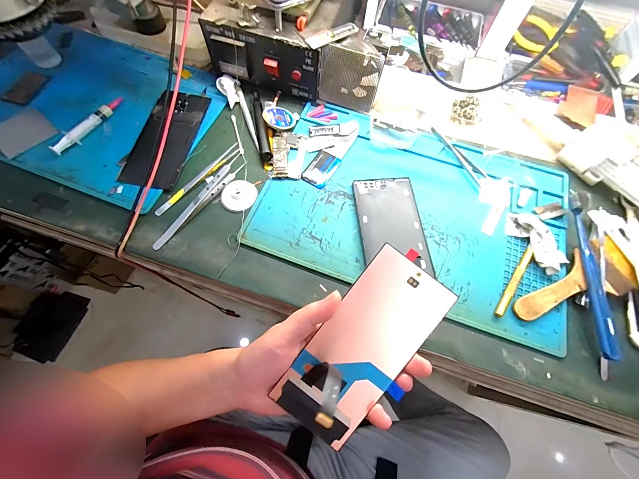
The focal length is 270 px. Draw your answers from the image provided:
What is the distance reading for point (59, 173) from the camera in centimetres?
33.8

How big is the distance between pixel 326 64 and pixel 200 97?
0.20 m

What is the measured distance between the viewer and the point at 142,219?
1.090 ft

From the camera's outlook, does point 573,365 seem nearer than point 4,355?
Yes

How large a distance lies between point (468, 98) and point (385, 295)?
0.36 m

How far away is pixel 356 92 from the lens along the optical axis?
1.290 feet

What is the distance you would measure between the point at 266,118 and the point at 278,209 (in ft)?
0.46

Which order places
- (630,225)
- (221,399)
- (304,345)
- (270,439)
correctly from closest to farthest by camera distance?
(304,345) < (221,399) < (630,225) < (270,439)

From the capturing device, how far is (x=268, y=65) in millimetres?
372

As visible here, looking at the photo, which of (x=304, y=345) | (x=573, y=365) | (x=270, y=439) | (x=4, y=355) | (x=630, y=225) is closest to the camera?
(x=304, y=345)

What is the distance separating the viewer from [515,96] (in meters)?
0.43

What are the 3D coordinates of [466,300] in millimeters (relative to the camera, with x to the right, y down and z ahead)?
(165, 69, 308)

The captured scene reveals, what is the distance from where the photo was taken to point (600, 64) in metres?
0.43

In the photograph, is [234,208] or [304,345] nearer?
[304,345]

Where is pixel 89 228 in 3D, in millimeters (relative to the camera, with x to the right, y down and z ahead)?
(-273, -14, 325)

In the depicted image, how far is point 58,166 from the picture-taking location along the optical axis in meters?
0.35

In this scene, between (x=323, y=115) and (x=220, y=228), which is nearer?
(x=220, y=228)

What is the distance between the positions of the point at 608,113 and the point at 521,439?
958 mm

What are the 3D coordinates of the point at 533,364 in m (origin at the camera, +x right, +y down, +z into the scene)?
(0.222, 0.130, 0.285)

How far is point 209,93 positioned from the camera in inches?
16.38

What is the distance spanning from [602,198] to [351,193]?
1.130 ft

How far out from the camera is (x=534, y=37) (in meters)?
0.44

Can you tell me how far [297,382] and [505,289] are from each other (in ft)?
0.83
